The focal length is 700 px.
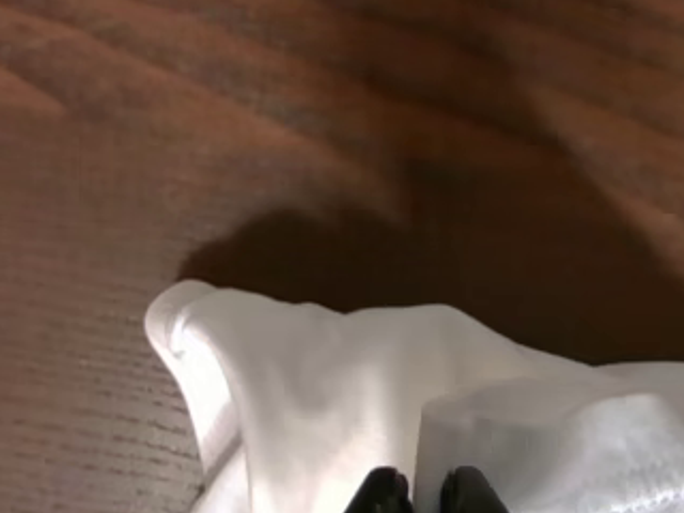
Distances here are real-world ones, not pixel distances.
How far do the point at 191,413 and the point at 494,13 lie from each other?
12.6cm

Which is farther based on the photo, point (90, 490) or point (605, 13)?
point (90, 490)

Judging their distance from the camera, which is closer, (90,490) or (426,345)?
(426,345)

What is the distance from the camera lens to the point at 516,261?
17.6 centimetres

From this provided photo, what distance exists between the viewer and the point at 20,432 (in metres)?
0.188

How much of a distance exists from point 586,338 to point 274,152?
9.4 cm

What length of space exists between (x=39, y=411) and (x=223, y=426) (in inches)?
1.99

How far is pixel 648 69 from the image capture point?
0.553 ft

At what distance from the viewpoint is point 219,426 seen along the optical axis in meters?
0.174

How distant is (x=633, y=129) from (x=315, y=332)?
95 mm

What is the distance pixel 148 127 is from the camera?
0.582 feet

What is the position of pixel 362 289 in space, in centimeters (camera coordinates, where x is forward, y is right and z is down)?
(17.9, 0.6, 0.9)

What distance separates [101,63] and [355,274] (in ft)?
0.264

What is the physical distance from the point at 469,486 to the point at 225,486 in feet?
0.310

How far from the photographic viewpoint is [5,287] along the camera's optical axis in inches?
7.24

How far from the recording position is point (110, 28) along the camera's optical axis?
0.175m

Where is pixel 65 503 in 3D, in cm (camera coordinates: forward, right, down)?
(19.0, -7.1, 6.4)

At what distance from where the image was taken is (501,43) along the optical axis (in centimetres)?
17.0

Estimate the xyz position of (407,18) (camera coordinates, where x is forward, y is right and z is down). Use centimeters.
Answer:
(17.1, 1.6, -5.9)

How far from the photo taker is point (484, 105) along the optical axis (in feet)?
0.565
